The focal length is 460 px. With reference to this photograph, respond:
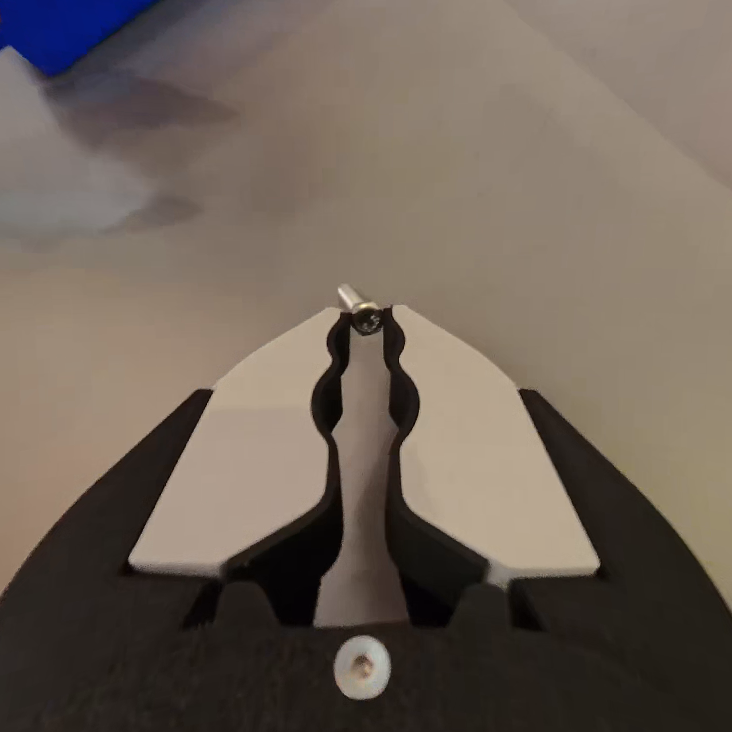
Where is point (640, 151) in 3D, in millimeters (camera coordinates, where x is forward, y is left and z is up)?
(166, -102, 80)

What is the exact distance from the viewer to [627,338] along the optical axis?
0.151 meters

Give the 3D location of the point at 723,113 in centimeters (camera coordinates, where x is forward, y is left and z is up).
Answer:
(16.2, -13.0, 9.2)

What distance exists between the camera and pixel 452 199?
0.181 m

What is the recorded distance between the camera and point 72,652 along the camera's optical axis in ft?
0.182

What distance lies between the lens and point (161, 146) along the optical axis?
0.229 metres

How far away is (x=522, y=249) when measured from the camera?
16.8 cm

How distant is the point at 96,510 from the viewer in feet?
0.234

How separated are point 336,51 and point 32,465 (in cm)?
23.2

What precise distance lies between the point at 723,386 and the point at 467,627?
13.0 cm

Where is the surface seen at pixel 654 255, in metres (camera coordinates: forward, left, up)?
(0.155, -0.099, 0.039)

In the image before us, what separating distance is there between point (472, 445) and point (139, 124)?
251 millimetres

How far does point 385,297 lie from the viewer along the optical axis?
6.95 inches

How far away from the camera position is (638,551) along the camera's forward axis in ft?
0.216

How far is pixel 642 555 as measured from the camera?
0.065 m

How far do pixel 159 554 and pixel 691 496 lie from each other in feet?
0.465

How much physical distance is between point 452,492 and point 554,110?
0.173 m
